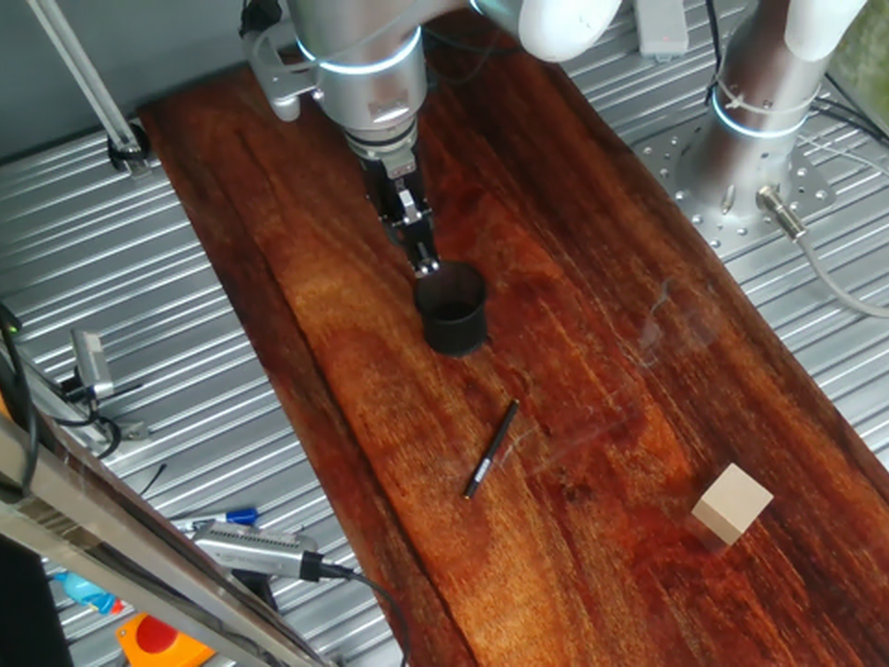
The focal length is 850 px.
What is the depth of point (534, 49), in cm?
64.2
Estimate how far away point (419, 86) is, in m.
0.739
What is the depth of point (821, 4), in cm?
88.0
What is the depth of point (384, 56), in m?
0.675
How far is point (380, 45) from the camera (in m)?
0.664
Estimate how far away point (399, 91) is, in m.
0.717
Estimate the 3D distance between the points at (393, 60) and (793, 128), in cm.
58.9
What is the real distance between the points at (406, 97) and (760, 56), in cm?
46.1
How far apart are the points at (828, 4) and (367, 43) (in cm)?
50.2
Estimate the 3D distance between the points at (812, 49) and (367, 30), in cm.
53.7
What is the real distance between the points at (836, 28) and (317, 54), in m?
0.576
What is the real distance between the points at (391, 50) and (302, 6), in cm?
7.5
